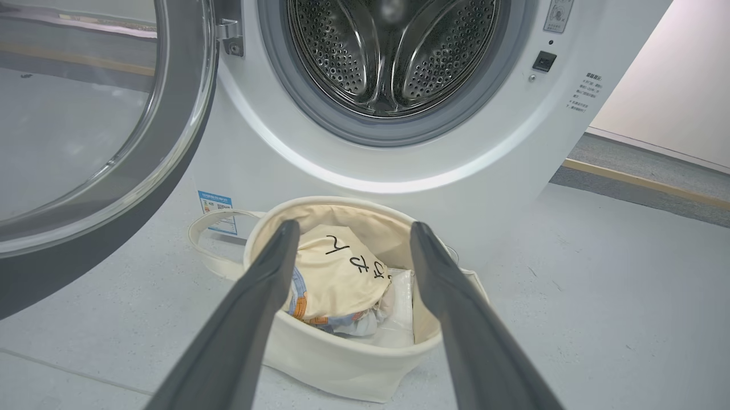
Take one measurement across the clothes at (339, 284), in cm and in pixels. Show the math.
True span ≈ 12.8 cm
Edges: (332, 317), (352, 231)
Apparent span = sqrt((352 - 332)^2 + (317 - 231)^2) = 88 px
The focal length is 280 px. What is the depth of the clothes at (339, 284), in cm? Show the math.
Depth = focal length * true span / apparent span = 280 * 12.8 / 88 = 40.7 cm
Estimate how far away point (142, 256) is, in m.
0.57
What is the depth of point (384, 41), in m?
0.67
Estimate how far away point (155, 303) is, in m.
0.50
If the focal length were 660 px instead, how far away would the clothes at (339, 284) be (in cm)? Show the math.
Depth = focal length * true span / apparent span = 660 * 12.8 / 88 = 96.0 cm
